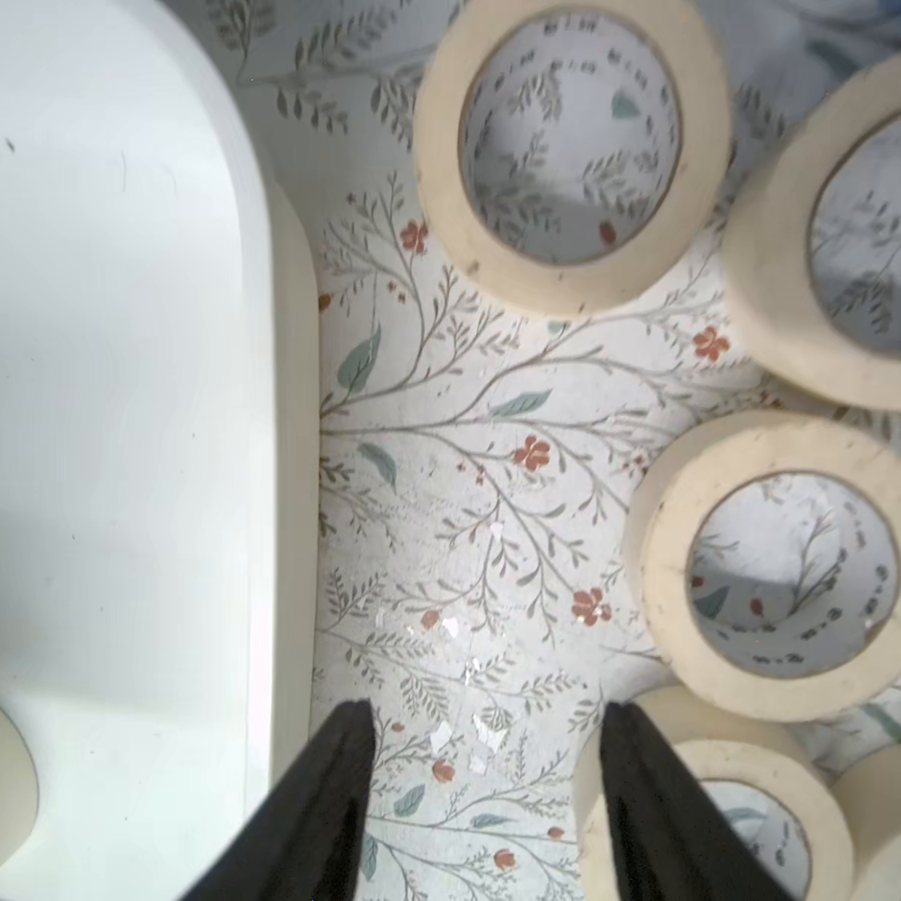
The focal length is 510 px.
Compared with the fingertips, the shallow cream-white plastic storage tub at (55,329) sits off to the side by nine inches left.
From the current fingertip position, the cream-beige masking-tape roll at (571,120) is reached by moving one inch right, four inches up and seven inches forward.
The approach-axis offset between the TCP and the shallow cream-white plastic storage tub at (55,329) is seven inches.
